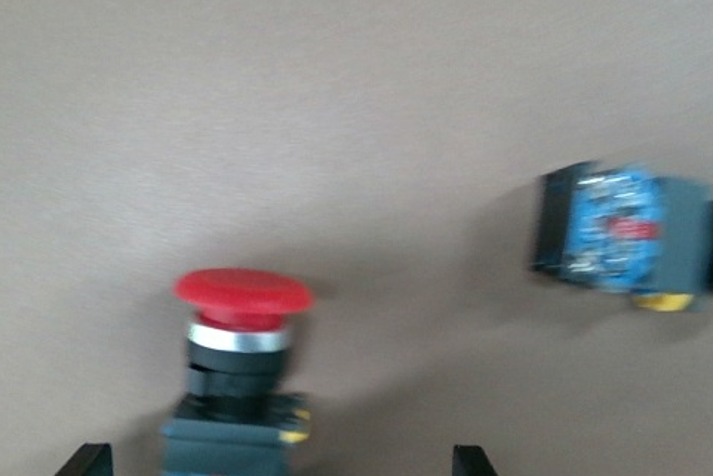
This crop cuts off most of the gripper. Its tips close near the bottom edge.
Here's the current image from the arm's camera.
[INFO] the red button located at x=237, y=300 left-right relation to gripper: left
